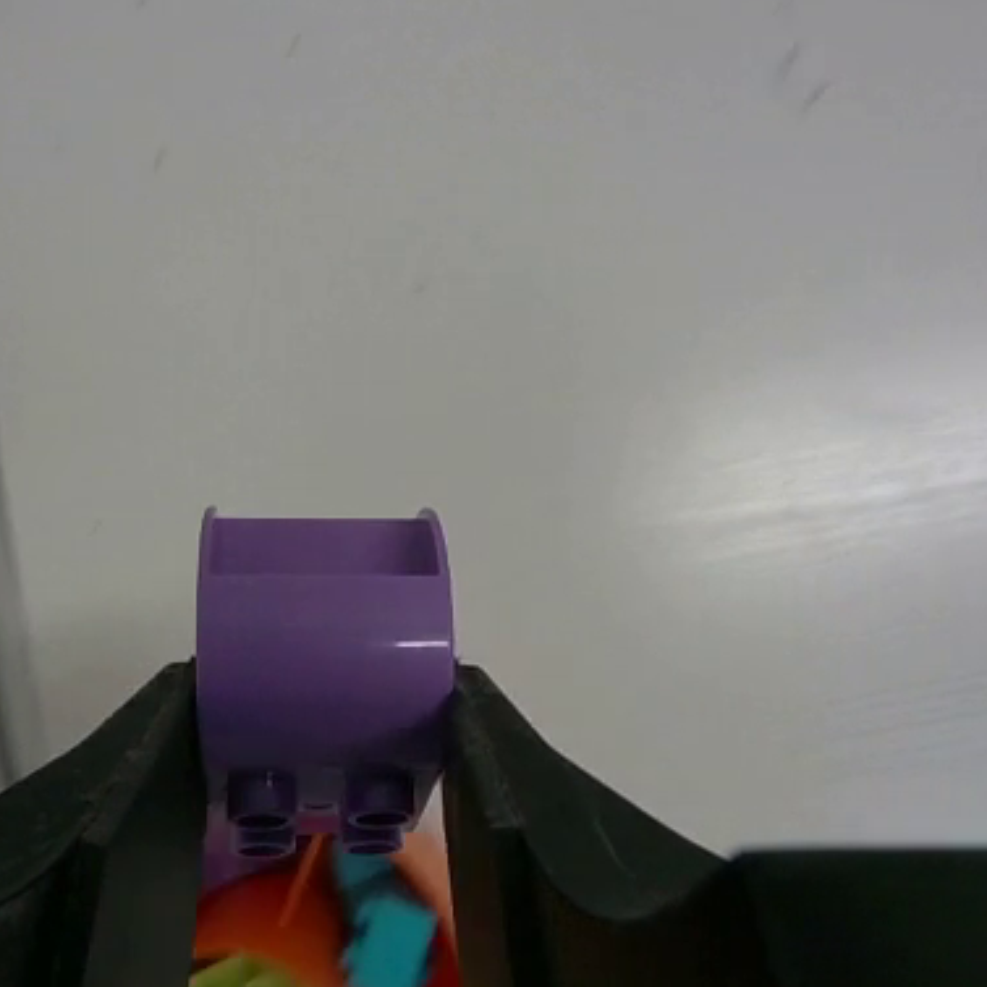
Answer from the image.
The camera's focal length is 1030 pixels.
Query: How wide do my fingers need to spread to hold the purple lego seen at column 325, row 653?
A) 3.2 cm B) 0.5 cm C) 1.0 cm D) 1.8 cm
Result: A
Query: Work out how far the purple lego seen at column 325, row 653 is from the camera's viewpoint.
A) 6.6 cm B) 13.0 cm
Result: B
